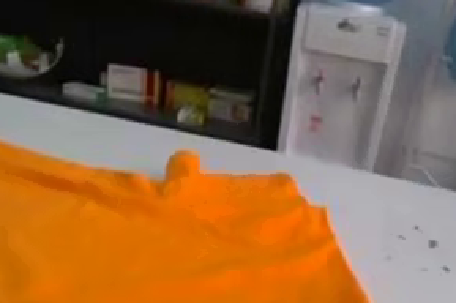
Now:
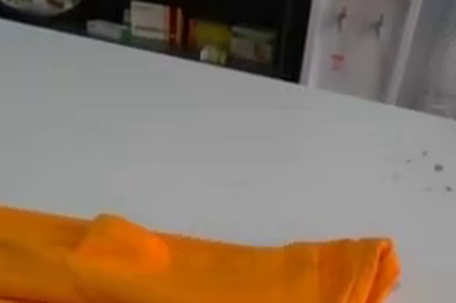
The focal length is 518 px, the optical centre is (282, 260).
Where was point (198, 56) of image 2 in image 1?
[174, 118]
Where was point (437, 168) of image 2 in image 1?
[431, 244]
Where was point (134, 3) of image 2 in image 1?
[112, 67]
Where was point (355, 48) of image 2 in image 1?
[333, 109]
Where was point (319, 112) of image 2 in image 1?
[298, 182]
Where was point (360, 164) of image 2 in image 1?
[345, 241]
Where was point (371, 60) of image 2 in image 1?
[349, 122]
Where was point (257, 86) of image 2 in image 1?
[232, 153]
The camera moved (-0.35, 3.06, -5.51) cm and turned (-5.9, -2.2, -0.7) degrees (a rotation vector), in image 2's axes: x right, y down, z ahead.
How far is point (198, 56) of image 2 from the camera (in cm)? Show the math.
Same point in image 1: (174, 118)
Lens distortion: small
Without the rotation = (174, 118) rotated by (5.9, 2.2, 0.7) degrees = (193, 59)
Shift in x = 193 − 198 = -5 px, too small to triangulate
Depth by eye ≈ 175.7 cm
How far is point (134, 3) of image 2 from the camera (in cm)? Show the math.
Same point in image 1: (112, 67)
Lens distortion: small
Without the rotation = (112, 67) rotated by (5.9, 2.2, 0.7) degrees = (129, 4)
Shift in x = 129 − 134 = -5 px, too small to triangulate
Depth by eye ≈ 181.0 cm
